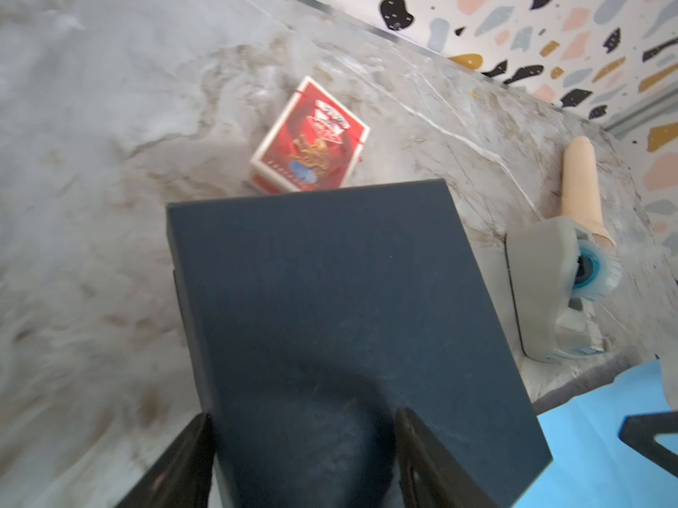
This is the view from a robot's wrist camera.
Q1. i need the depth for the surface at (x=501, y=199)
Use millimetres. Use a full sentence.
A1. Along the camera's viewing axis, the surface at (x=501, y=199) is 336 millimetres out.

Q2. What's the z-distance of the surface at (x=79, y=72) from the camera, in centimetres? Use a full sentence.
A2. Looking through the camera, the surface at (x=79, y=72) is about 14.6 centimetres away.

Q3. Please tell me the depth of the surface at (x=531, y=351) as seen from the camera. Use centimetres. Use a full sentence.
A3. The distance from the camera to the surface at (x=531, y=351) is 26.9 centimetres.

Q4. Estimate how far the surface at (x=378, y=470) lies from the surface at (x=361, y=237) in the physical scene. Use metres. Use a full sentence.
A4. A straight line from the surface at (x=361, y=237) to the surface at (x=378, y=470) would be 0.075 metres long.

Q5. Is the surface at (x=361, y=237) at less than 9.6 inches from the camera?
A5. yes

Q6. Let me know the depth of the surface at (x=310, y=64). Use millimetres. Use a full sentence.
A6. The distance between the lens and the surface at (x=310, y=64) is 244 millimetres.

